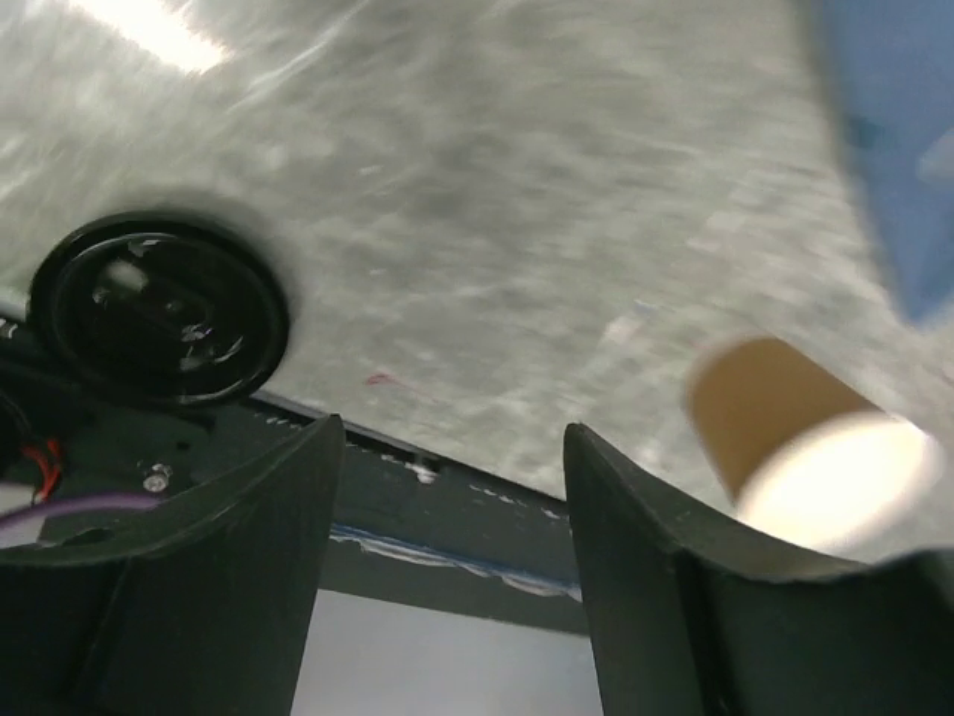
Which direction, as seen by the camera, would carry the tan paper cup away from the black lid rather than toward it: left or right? right
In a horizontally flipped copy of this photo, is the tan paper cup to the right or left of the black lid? left
